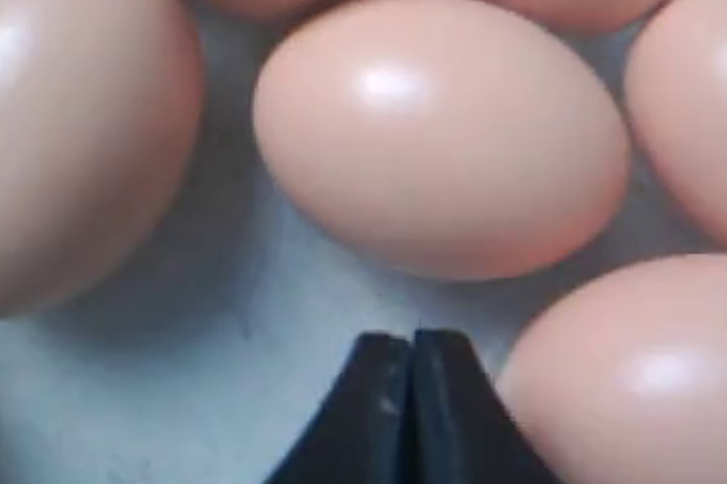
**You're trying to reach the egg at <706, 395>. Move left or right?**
Right

